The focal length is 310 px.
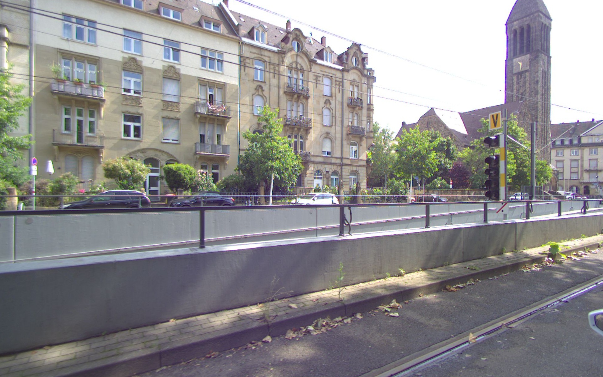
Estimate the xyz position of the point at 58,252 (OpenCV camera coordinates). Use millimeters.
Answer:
(-7037, 1699, 8875)

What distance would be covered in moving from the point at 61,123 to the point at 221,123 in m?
12.7

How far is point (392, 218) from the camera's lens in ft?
54.3

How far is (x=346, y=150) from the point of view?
3935cm

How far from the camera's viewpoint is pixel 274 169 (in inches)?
1025

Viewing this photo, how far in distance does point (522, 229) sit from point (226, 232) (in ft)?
30.0

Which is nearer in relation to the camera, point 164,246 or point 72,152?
point 164,246

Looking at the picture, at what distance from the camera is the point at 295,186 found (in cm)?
3321

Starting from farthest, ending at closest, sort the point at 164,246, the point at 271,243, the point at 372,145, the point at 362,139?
1. the point at 372,145
2. the point at 362,139
3. the point at 271,243
4. the point at 164,246

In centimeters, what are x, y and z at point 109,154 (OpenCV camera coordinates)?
(-1614, -286, 2565)

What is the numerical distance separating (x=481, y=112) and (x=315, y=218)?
7.82 meters

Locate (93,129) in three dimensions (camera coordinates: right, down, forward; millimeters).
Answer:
(-17106, -4761, 25141)

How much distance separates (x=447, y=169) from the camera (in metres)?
50.6

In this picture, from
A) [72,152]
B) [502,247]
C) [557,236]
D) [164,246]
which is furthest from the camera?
[72,152]

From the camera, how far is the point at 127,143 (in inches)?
1038

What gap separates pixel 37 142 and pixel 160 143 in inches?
331

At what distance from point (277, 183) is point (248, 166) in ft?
13.1

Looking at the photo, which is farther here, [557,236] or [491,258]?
[557,236]

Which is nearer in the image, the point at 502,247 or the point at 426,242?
the point at 426,242

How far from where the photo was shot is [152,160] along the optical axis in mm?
27724

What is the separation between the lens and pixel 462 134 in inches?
2678

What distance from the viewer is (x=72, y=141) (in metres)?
24.4

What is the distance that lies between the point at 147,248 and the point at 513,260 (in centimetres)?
1012
